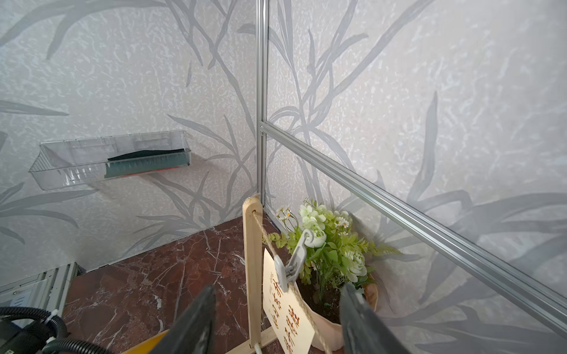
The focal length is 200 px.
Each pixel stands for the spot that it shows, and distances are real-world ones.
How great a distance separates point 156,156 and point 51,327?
17.68 inches

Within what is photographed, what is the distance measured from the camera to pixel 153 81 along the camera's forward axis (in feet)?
1.941

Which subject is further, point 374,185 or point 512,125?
point 374,185

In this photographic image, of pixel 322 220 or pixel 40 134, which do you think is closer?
pixel 322 220

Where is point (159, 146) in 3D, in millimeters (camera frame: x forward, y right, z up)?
(658, -387, 97)

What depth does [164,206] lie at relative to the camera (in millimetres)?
782

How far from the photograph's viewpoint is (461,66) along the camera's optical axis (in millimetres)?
299

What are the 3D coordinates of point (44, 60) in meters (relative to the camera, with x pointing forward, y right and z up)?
(0.467, -0.546, 0.260)

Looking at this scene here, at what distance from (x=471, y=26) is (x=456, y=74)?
5.6 cm

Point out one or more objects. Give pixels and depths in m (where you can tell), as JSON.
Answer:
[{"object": "grey peg", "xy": [291, 263], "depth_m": 0.220}, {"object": "jute twine", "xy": [266, 237]}]

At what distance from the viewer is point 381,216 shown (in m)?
0.474

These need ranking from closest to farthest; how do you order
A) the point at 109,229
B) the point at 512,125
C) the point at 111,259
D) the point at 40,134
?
the point at 512,125
the point at 40,134
the point at 109,229
the point at 111,259

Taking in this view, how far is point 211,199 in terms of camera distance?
34.69 inches

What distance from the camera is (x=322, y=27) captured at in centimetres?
48.9

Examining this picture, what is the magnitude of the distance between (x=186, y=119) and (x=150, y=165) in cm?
18.8

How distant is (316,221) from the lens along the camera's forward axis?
0.445 metres

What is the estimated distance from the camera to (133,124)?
61.3 centimetres

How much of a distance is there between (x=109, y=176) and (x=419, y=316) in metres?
0.845
